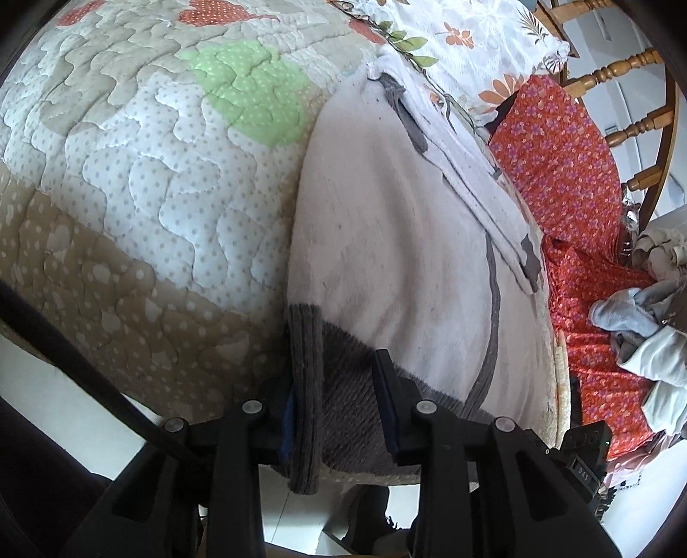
Question: Assess if the surface at column 357, row 335 is at a larger distance from the camera than the surface at column 458, row 352. Reply YES or NO.
Answer: NO

Question: Estimate, in the real 3D scene, the distance from the surface at column 252, row 413 to the surface at column 480, row 172. Give it in mm. Roughly is fine.
Answer: 377 mm

Question: Compute the depth of the surface at column 258, row 253 in camera coordinates. Give it in mm. Roughly is fine.
Answer: 105 mm

Question: The surface at column 164, row 334 vs the surface at column 480, row 172: is the first one nearer the camera? Reply YES or NO.
Answer: YES

